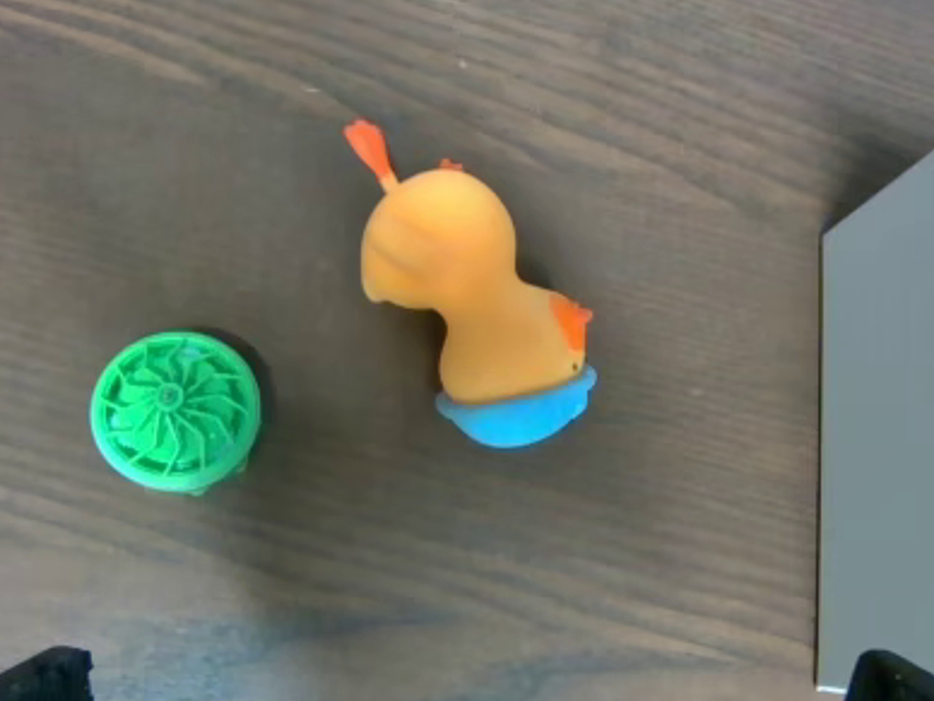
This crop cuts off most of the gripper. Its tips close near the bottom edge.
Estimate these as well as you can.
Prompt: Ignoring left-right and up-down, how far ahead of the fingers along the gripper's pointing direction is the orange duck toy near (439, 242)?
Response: 17.9 centimetres

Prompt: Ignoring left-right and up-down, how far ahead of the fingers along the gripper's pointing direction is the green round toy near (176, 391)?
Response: 15.3 centimetres

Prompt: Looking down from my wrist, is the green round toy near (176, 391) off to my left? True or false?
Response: true

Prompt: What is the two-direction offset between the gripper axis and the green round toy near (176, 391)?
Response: left by 8.8 centimetres, down by 2.9 centimetres

